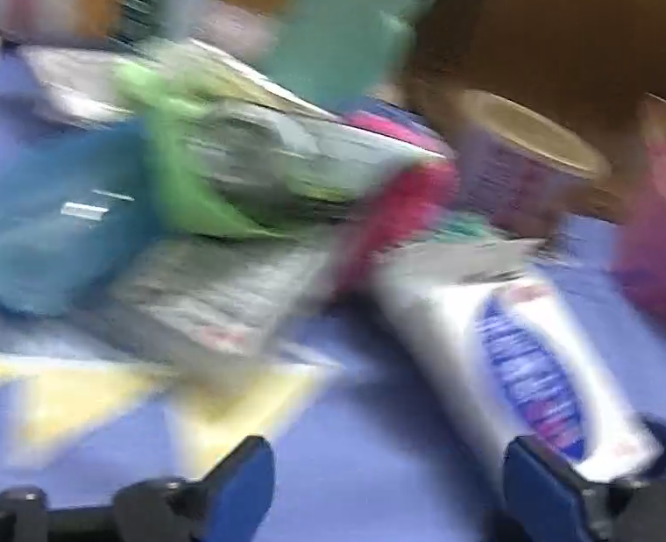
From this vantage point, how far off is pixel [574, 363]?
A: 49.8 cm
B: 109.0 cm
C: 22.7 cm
C
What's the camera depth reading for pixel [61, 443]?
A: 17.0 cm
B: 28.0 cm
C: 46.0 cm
A
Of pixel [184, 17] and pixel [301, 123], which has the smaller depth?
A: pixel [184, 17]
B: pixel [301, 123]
B
